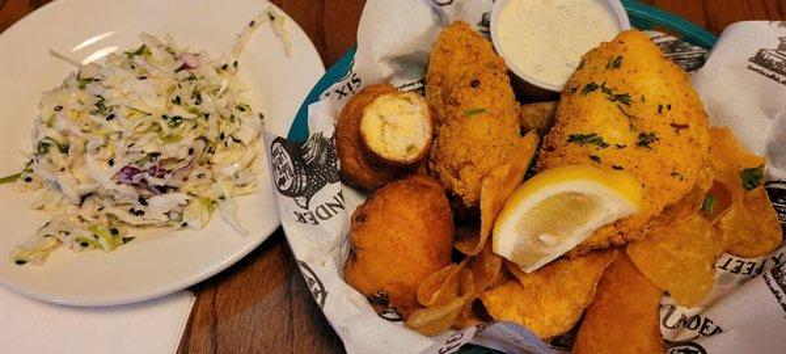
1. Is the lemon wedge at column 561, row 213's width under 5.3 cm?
Yep
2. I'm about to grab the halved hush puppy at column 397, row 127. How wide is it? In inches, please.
Maybe 1.4 in.
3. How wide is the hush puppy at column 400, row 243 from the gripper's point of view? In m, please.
My estimate is 0.047 m.
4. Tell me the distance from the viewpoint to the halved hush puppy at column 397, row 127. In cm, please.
Roughly 45.9 cm.
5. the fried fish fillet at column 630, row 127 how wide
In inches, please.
That'd be about 3.4 in.
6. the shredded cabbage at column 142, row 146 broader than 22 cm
Nope
